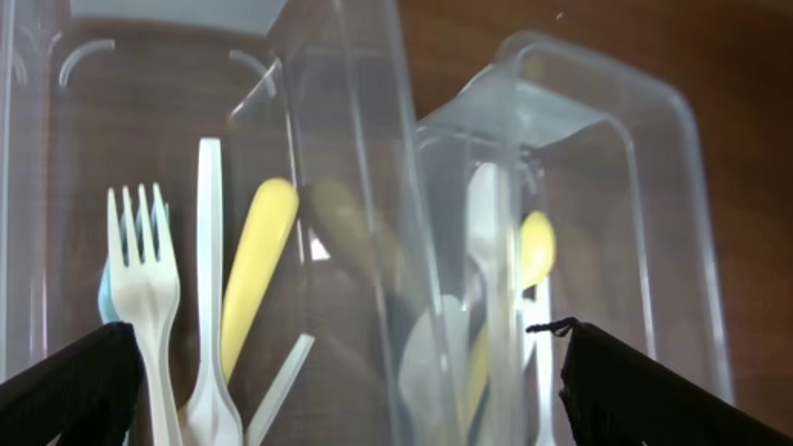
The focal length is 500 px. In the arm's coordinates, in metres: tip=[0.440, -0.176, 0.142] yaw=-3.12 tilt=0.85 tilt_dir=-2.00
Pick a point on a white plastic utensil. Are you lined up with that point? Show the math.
White plastic utensil: pixel (212, 413)
Going straight down, the gripper lands at: (206, 329)
Gap right in the picture ≈ 0.006 m
Gap up in the picture ≈ -0.034 m
Picture right, in the arm's axes = (cos(yaw), sin(yaw)) = (cos(-3.12), sin(-3.12)) = (-1.000, -0.022)
Picture up, in the arm's axes = (-sin(yaw), cos(yaw)) = (0.022, -1.000)
Move = gap right * picture right + gap up * picture up = 0.006 * (-1.000, -0.022) + (-0.034) * (0.022, -1.000) = (-0.007, 0.034) m
Goal = tip + move = (0.440, -0.176) + (-0.007, 0.034) = (0.433, -0.142) m
Distance to move = sqrt((-0.007)^2 + 0.034^2) = 0.035 m
Lined up (within 0.02 m)? 0.035 >= 0.02, so no
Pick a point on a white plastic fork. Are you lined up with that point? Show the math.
White plastic fork: pixel (144, 279)
Going straight down, the gripper lands at: (206, 329)
Gap right in the picture ≈ -0.029 m
Gap up in the picture ≈ 0.021 m
Picture right, in the arm's axes = (cos(yaw), sin(yaw)) = (cos(-3.12), sin(-3.12)) = (-1.000, -0.022)
Picture up, in the arm's axes = (-sin(yaw), cos(yaw)) = (0.022, -1.000)
Move = gap right * picture right + gap up * picture up = -0.029 * (-1.000, -0.022) + 0.021 * (0.022, -1.000) = (0.029, -0.020) m
Goal = tip + move = (0.440, -0.176) + (0.029, -0.020) = (0.469, -0.196) m
Distance to move = sqrt(0.029^2 + (-0.020)^2) = 0.035 m
Lined up (within 0.02 m)? 0.035 >= 0.02, so no
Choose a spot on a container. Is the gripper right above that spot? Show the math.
Container: pixel (172, 19)
Going straight down, the gripper lands at: (206, 329)
Gap right in the picture ≈ -0.031 m
Gap up in the picture ≈ 0.143 m
Picture right, in the arm's axes = (cos(yaw), sin(yaw)) = (cos(-3.12), sin(-3.12)) = (-1.000, -0.022)
Picture up, in the arm's axes = (-sin(yaw), cos(yaw)) = (0.022, -1.000)
Move = gap right * picture right + gap up * picture up = -0.031 * (-1.000, -0.022) + 0.143 * (0.022, -1.000) = (0.034, -0.142) m
Goal = tip + move = (0.440, -0.176) + (0.034, -0.142) = (0.474, -0.318) m
Distance to move = sqrt(0.034^2 + (-0.142)^2) = 0.146 m
Lined up (within 0.02 m)? 0.146 >= 0.02, so no
